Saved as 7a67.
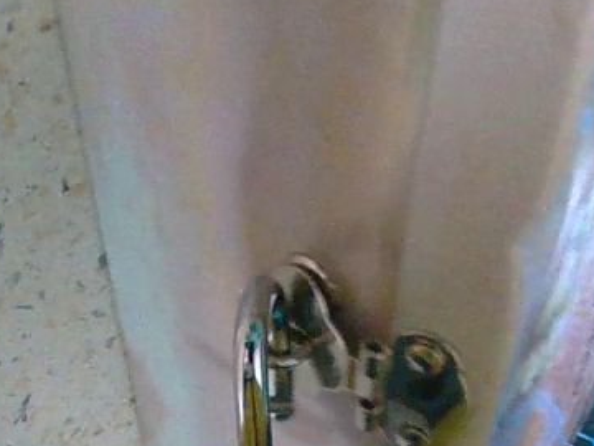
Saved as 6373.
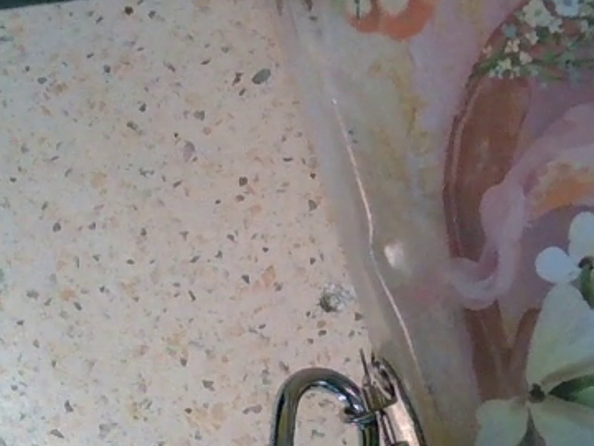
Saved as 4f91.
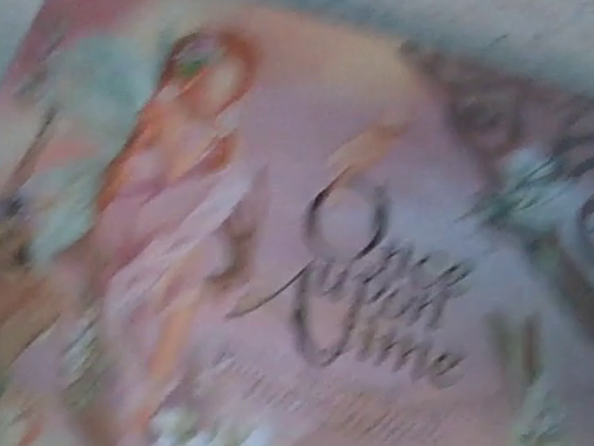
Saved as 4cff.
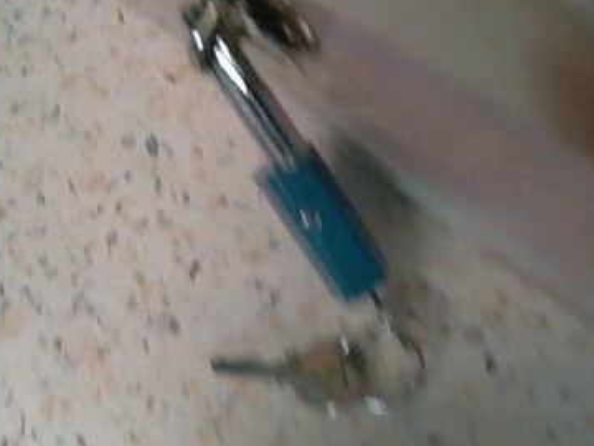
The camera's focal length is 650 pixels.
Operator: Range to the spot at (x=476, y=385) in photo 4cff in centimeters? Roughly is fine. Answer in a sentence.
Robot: The camera depth at the spot at (x=476, y=385) in photo 4cff is 11 cm.
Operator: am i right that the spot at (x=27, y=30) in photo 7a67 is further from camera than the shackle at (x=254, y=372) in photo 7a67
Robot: yes
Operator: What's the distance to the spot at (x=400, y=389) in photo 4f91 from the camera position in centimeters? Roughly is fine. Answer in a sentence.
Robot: The spot at (x=400, y=389) in photo 4f91 sits 19 cm from the camera.
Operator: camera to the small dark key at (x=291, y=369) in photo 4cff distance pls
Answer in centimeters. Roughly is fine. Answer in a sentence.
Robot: The image puts the small dark key at (x=291, y=369) in photo 4cff at a depth of 12 cm.
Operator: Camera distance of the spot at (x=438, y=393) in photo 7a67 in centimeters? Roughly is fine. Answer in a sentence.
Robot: The spot at (x=438, y=393) in photo 7a67 sits 10 cm from the camera.
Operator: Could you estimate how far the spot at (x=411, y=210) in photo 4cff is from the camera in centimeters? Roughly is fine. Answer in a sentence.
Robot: The spot at (x=411, y=210) in photo 4cff sits 12 cm from the camera.
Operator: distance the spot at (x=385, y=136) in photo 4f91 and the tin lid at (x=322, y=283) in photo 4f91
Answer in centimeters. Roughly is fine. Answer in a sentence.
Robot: Taking depth into account, the spot at (x=385, y=136) in photo 4f91 and the tin lid at (x=322, y=283) in photo 4f91 are 5 cm apart.
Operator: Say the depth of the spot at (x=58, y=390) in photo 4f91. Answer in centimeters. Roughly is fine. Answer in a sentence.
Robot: The spot at (x=58, y=390) in photo 4f91 sits 20 cm from the camera.
